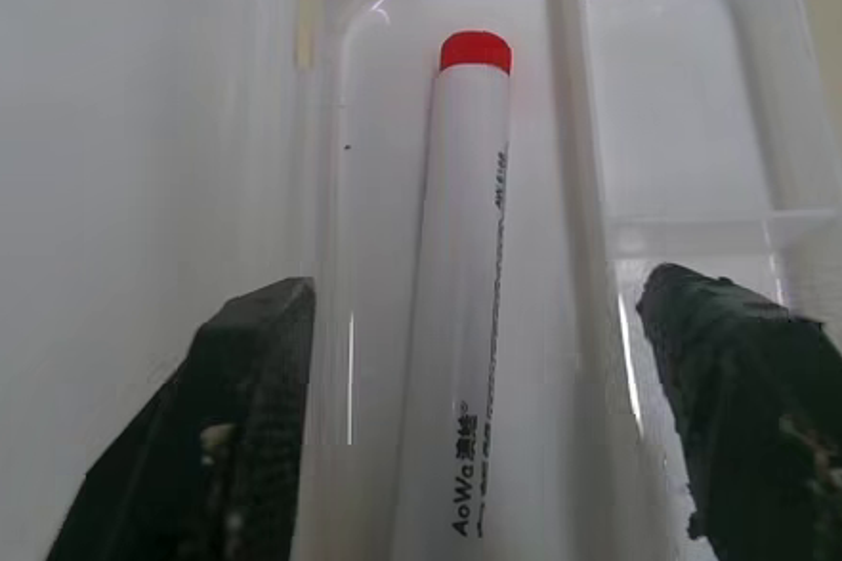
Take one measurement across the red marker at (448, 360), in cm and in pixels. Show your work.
Real span: about 1.5 cm
Endpoints: (409, 357), (494, 364)
Apparent span = sqrt((494 - 409)^2 + (364 - 357)^2) = 85 px
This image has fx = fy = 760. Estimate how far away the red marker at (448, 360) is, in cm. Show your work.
Depth = focal length * real span / apparent span = 760 * 1.5 / 85 = 13.4 cm
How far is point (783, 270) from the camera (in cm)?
13.4
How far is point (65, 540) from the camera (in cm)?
6.3
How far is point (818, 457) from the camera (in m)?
0.064
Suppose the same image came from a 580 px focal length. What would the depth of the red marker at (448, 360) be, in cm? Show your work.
Depth = focal length * real span / apparent span = 580 * 1.5 / 85 = 10.2 cm
